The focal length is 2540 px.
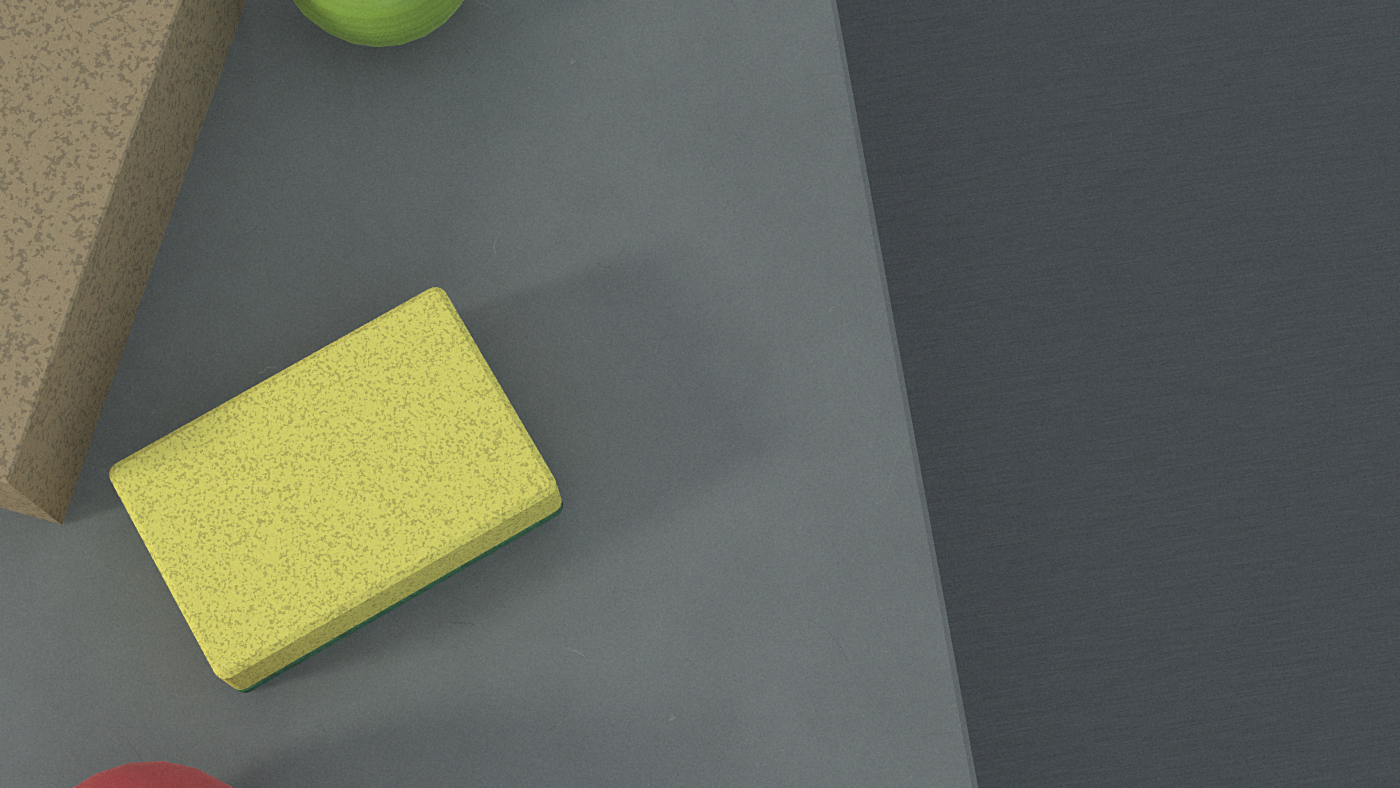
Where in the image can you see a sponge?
[336, 491]

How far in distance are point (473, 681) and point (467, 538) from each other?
4.9 cm

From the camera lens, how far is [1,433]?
2.371 ft

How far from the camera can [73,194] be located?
740 millimetres

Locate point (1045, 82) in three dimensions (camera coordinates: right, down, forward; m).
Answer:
(0.206, -0.186, 1.516)

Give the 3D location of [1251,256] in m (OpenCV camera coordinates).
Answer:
(0.323, -0.081, 1.487)

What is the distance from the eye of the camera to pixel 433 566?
0.747 metres

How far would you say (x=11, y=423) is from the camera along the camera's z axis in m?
0.723

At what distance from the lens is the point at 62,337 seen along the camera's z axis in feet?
2.401

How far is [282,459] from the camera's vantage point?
74.7 cm

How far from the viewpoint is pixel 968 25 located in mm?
1526

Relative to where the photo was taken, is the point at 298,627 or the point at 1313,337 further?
the point at 1313,337

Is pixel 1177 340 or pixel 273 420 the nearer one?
pixel 273 420

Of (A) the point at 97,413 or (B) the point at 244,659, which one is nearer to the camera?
(B) the point at 244,659

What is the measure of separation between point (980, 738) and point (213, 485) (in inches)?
29.76

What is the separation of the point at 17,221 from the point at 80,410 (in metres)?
0.062

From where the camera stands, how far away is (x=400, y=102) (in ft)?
2.659
